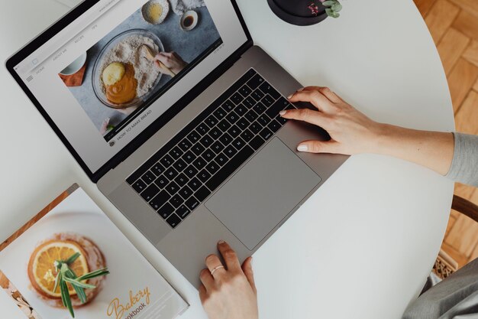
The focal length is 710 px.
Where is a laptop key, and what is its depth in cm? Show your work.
Location: (229, 167)
Edge pixels: (208, 187), (250, 148)
Apparent size = √((250 - 208)² + (187 - 148)²) = 57 px
Actual size ≈ 9.2 cm
Distance = focal length · actual size / apparent size = 710 · 9.2 / 57 = 114.6 cm
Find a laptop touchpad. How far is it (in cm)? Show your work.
Location: (262, 193)
Edge pixels: (225, 226), (300, 160)
Apparent size = √((300 - 225)² + (226 - 160)²) = 100 px
Actual size ≈ 15.7 cm
Distance = focal length · actual size / apparent size = 710 · 15.7 / 100 = 111.5 cm
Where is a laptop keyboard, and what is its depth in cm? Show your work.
Location: (210, 148)
Edge pixels: (149, 203), (274, 89)
Apparent size = √((274 - 149)² + (203 - 89)²) = 169 px
Actual size ≈ 27.0 cm
Distance = focal length · actual size / apparent size = 710 · 27.0 / 169 = 113.4 cm
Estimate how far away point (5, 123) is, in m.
1.128
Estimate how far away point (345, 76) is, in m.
1.211
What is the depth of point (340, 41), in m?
1.219
